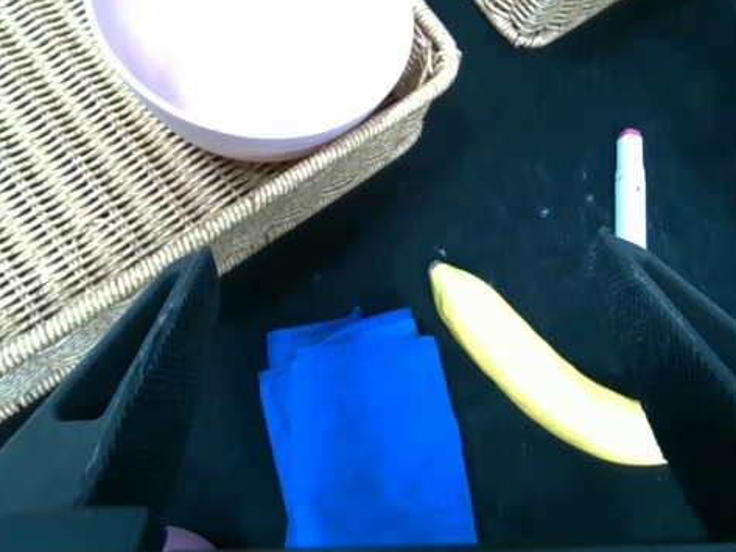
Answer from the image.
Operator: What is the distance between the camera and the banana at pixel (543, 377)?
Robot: Roughly 26.8 centimetres
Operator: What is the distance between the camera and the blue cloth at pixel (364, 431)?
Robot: Roughly 23.3 centimetres
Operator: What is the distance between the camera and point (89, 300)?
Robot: Roughly 19.7 centimetres
